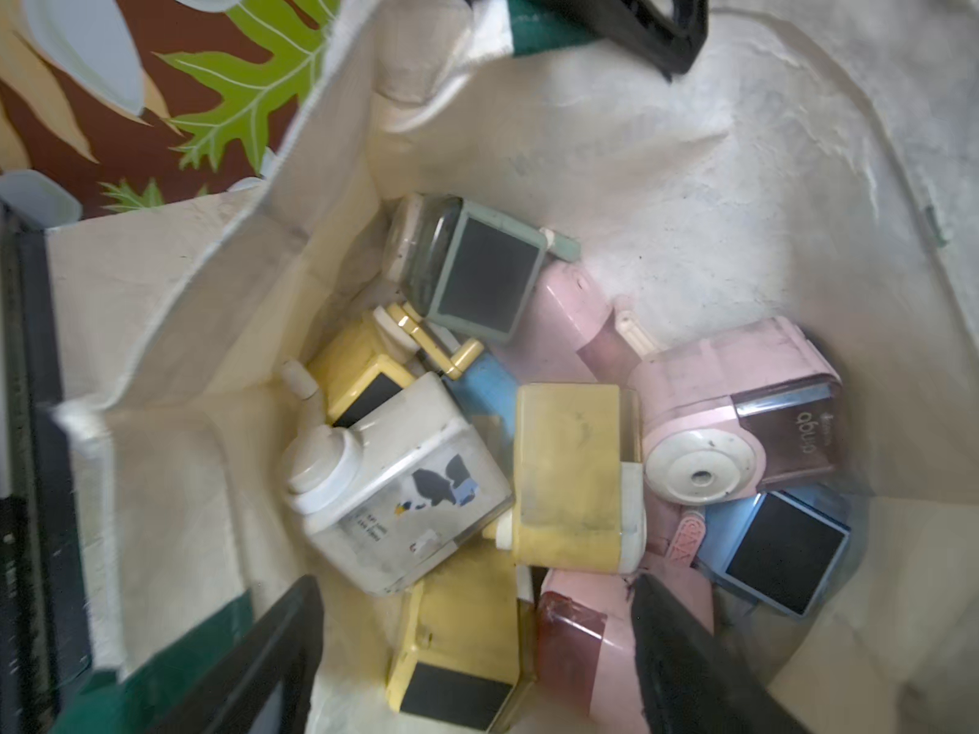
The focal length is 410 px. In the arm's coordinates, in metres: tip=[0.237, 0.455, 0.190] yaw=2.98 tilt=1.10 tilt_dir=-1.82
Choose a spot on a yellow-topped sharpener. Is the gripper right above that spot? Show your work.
Yellow-topped sharpener: pixel (462, 666)
Where the gripper would land: (437, 639)
Gap right in the picture ≈ 0.010 m
Gap up in the picture ≈ -0.008 m
Picture right, in the arm's axes = (cos(yaw), sin(yaw)) = (cos(2.98), sin(2.98)) = (-0.987, 0.161)
Picture up, in the arm's axes = (-sin(yaw), cos(yaw)) = (-0.161, -0.987)
Move = gap right · picture right + gap up · picture up = 0.010 · (-0.987, 0.161) + (-0.008) · (-0.161, -0.987) = (-0.009, 0.010) m
New position = tip + move = (0.237, 0.455) + (-0.009, 0.010) = (0.228, 0.465) m
Length of the move = √((-0.009)² + 0.010²) = 0.013 m
Lined up (within 0.02 m)? 0.013 < 0.02, so yes
